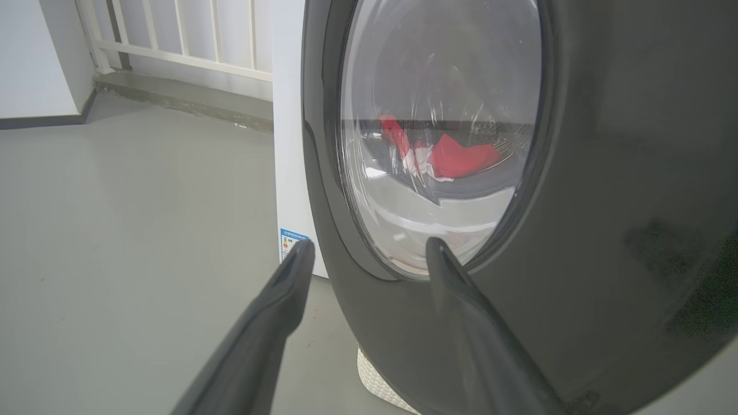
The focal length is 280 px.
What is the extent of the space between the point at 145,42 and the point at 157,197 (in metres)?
0.990

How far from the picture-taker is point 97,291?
1.879 ft

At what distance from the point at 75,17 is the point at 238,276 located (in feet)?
5.197

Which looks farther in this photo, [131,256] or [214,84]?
[214,84]

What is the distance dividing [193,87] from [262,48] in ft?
1.661

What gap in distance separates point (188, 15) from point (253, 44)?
1.049ft

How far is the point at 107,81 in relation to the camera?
4.398 ft

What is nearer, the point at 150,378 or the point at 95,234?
the point at 150,378

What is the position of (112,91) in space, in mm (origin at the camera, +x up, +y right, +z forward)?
(687, -1325, 1373)

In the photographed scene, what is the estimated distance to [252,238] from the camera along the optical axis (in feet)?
2.563

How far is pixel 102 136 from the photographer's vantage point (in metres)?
1.100

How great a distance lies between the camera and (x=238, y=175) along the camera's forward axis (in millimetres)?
1023

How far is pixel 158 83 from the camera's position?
1388 millimetres

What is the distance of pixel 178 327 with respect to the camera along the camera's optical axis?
0.545 metres

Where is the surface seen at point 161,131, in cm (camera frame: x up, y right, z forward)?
(41.4, -92.9, 121.6)

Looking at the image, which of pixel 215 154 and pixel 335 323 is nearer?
pixel 335 323

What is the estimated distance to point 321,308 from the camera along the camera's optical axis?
64.2cm
